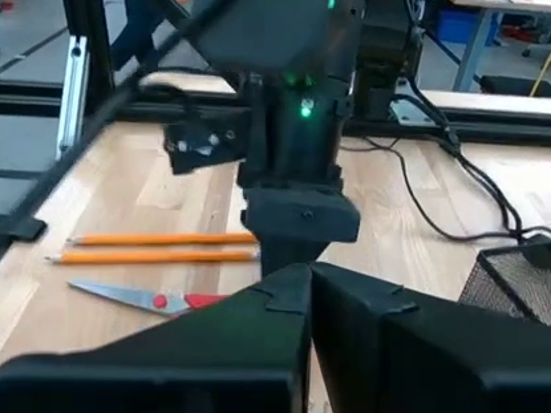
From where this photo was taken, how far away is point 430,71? 3.01 meters
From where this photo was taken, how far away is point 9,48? 2.97 meters
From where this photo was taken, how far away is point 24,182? 1.77 meters
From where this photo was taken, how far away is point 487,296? 0.25 meters
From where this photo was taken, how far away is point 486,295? 0.25 meters
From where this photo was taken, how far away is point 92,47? 0.50 meters
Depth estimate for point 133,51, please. 2.14 meters
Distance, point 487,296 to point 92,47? 0.48 meters
